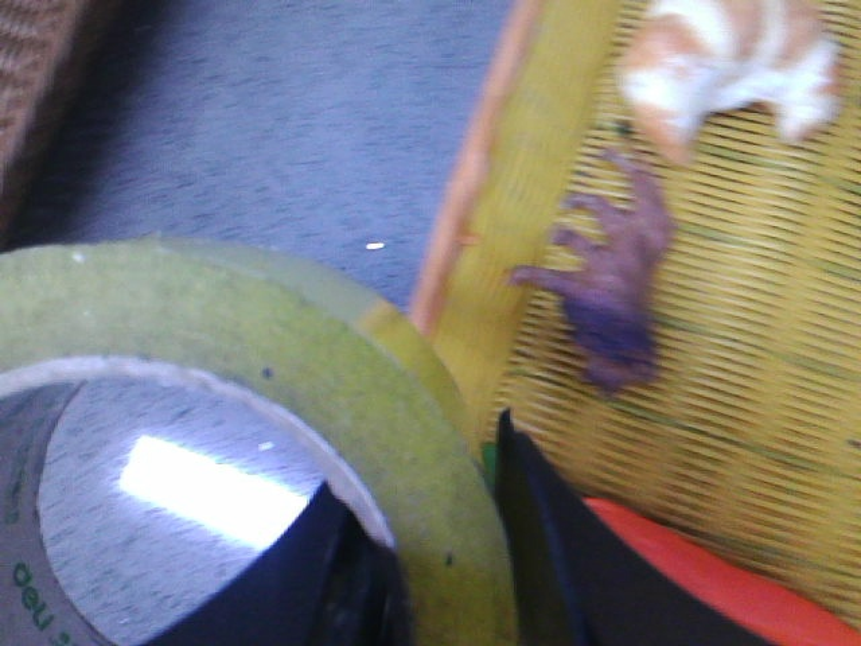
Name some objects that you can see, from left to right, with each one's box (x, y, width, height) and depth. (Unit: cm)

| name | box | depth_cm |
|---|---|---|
| yellow woven mat | [436, 0, 425, 629] | 30.8 |
| red plastic object | [585, 498, 276, 148] | 26.4 |
| orange and white toy | [619, 0, 220, 164] | 30.0 |

